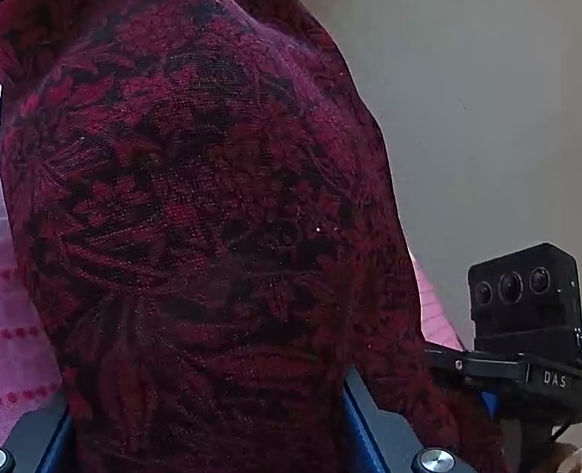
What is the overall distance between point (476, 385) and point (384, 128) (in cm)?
165.9

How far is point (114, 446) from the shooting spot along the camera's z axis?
0.306ft

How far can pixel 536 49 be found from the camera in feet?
4.916

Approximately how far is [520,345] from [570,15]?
5.805 ft

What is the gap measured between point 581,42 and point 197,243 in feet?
6.208

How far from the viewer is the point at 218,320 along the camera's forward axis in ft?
0.331

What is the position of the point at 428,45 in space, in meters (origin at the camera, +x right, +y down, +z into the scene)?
(0.567, -0.747, 1.688)

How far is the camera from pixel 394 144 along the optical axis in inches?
69.14

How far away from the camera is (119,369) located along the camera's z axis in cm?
9.6

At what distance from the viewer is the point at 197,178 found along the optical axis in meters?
0.105

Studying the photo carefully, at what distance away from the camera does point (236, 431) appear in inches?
3.89

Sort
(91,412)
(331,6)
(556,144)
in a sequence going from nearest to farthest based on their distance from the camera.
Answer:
(91,412), (556,144), (331,6)

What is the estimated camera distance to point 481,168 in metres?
1.608

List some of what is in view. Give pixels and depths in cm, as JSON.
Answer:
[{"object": "folded dark red patterned garment", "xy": [201, 219], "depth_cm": 10.5}, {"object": "beige wall", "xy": [549, 75], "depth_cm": 148.3}]

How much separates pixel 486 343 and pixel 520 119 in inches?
60.49

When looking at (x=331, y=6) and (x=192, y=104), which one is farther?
(x=331, y=6)

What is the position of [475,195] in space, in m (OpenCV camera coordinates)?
(0.683, -0.149, 1.620)

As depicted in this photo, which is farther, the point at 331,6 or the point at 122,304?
the point at 331,6
